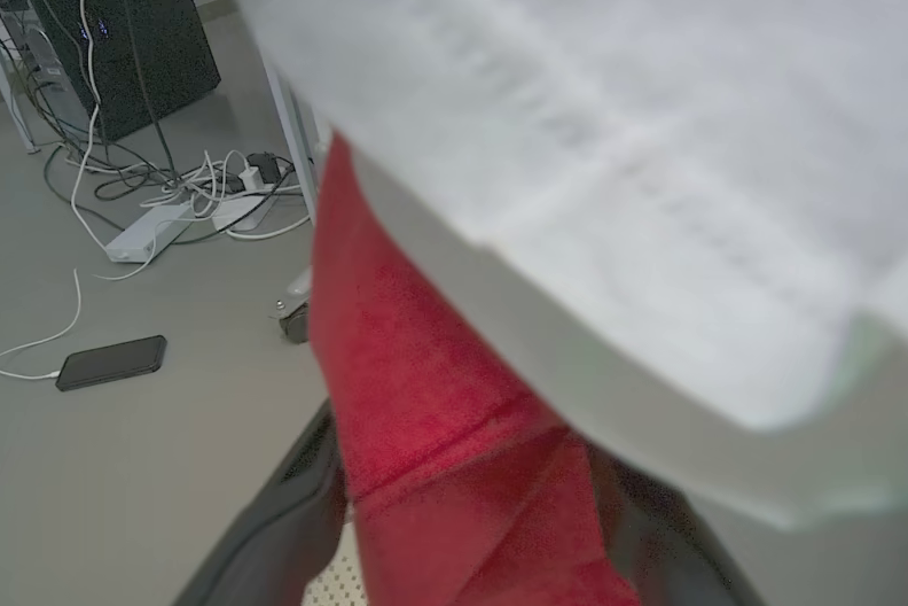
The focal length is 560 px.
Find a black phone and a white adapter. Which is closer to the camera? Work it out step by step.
Black phone: at (112, 363), depth ≈ 88.4 cm
White adapter: at (133, 248), depth ≈ 111.0 cm
Compare the depths: 88.4 < 111.0
Closer: black phone
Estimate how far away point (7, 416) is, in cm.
83.1
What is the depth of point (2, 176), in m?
1.527
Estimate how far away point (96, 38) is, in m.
1.494
